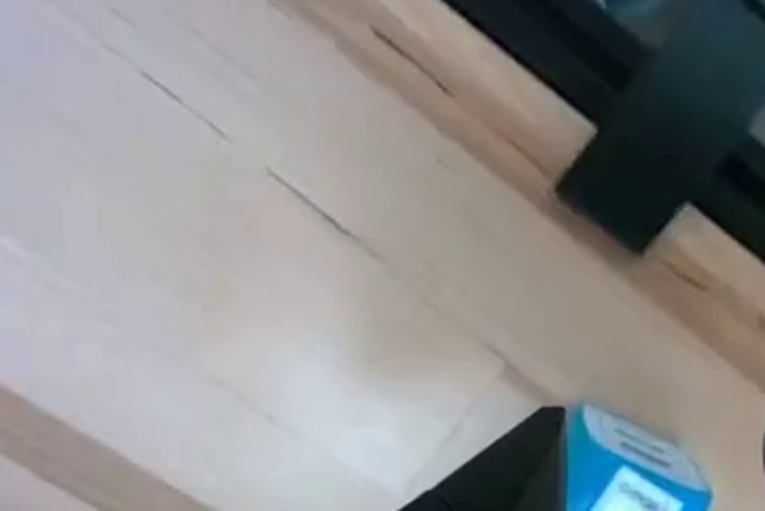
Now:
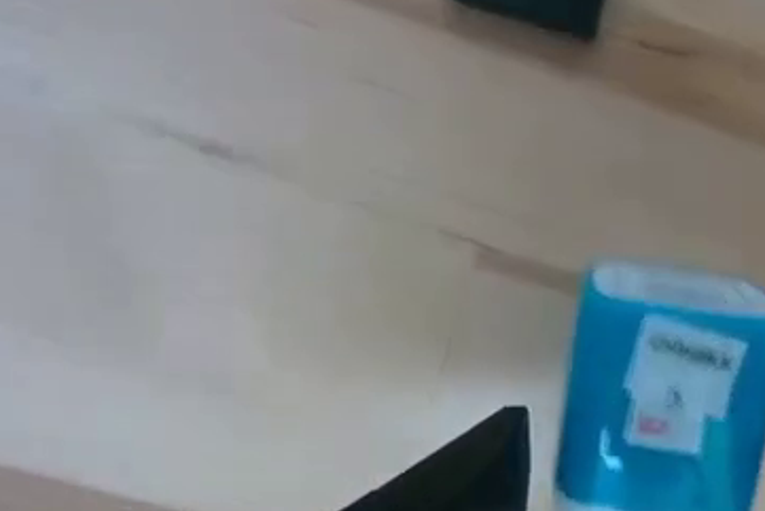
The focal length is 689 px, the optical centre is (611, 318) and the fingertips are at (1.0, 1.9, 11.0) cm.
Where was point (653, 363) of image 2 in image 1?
[616, 500]
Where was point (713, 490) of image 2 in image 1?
out of view
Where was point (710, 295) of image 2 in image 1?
[661, 460]
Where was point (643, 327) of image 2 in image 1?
[617, 474]
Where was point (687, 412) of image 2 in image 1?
out of view
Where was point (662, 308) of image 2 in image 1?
[632, 464]
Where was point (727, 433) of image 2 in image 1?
out of view
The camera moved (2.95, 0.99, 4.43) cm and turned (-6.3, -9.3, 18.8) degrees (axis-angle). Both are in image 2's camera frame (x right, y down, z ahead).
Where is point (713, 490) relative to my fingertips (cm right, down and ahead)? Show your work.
In image 1: out of view, so can't triangulate
Depth ≈ 10.4 cm
Right of the camera = (x - centre x) × depth / focal length = (713 - 611) × 10.4 / 689 = 1.5 cm
Down from the camera = (y - centre y) × depth / focal length = (490 - 318) × 10.4 / 689 = 2.6 cm
Offset = (right, down, depth) - fingertips = (1.5, 2.6, 10.4) - (1.0, 1.9, 11.0) = (0.5, 0.7, -0.6) cm
Between the fingers? yes
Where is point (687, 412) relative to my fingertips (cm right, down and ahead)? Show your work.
In image 1: out of view, so can't triangulate
Depth ≈ 10.1 cm
Right of the camera = (x - centre x) × depth / focal length = (687 - 611) × 10.1 / 689 = 1.1 cm
Down from the camera = (y - centre y) × depth / focal length = (412 - 318) × 10.1 / 689 = 1.4 cm
Offset = (right, down, depth) - fingertips = (1.1, 1.4, 10.1) - (1.0, 1.9, 11.0) = (0.1, -0.5, -0.9) cm
Between the fingers? yes
